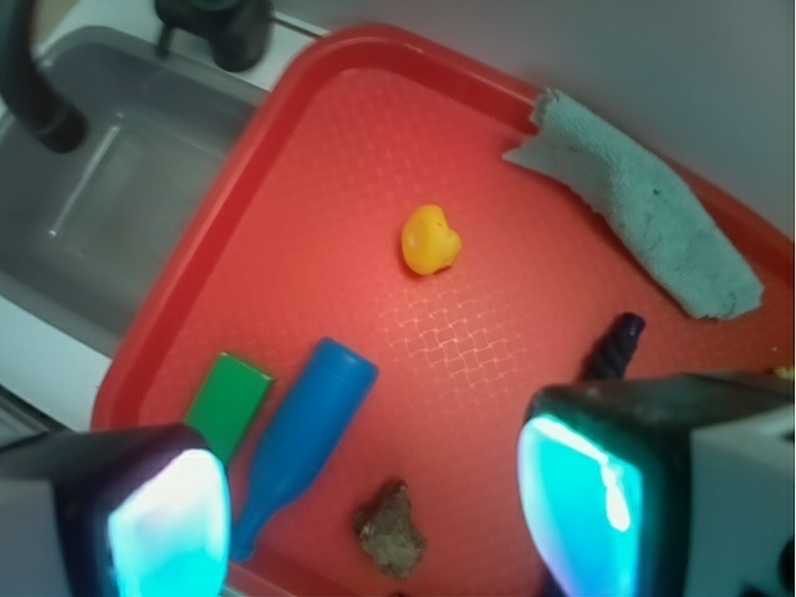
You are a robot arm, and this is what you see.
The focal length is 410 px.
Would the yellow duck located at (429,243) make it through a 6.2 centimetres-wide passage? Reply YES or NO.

YES

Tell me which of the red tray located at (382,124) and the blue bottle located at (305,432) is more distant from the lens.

the red tray

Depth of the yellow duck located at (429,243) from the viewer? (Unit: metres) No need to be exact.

around 0.20 metres

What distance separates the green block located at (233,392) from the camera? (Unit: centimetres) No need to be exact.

around 20 centimetres

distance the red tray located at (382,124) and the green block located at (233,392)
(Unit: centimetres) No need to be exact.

around 16 centimetres

